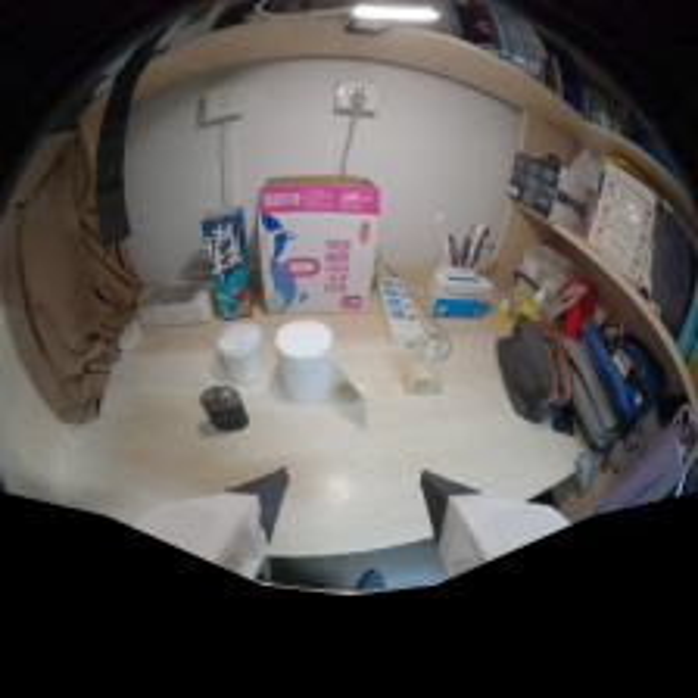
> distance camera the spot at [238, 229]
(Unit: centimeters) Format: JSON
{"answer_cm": 42.7}
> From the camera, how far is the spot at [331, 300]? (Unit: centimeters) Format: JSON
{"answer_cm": 57.0}
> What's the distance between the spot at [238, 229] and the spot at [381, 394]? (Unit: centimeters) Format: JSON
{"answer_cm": 38.7}
